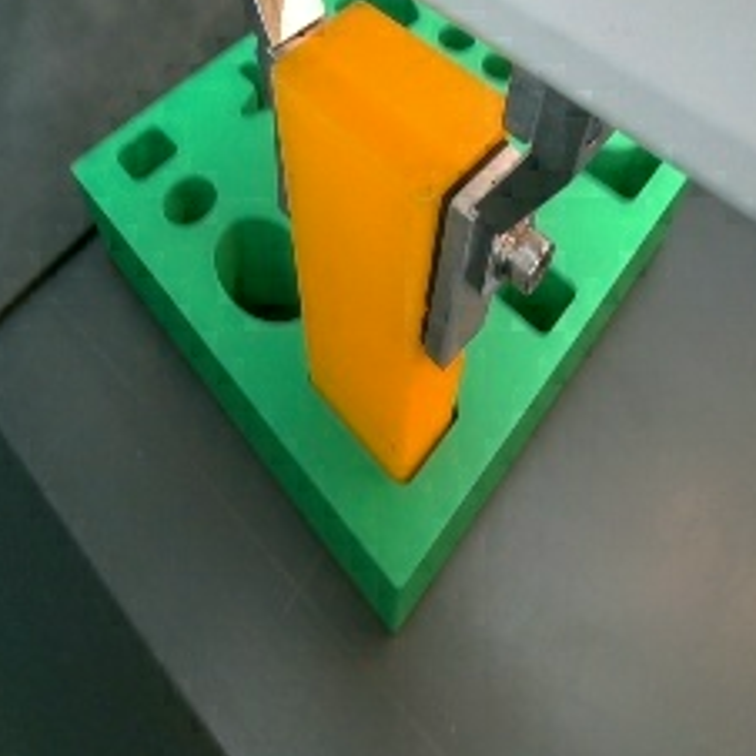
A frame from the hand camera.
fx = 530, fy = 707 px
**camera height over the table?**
The camera is at 226 mm.

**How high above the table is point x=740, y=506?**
It's 0 mm up.

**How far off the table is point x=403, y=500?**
It's 49 mm up.

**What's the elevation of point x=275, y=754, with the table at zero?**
It's 0 mm up.

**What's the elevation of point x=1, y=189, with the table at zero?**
It's 33 mm up.

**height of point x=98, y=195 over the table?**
Its height is 50 mm.

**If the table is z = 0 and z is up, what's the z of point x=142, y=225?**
It's 50 mm up.

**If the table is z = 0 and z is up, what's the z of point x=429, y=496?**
It's 49 mm up.

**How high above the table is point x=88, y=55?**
Its height is 50 mm.

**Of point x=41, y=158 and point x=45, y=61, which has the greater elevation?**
It's point x=45, y=61.

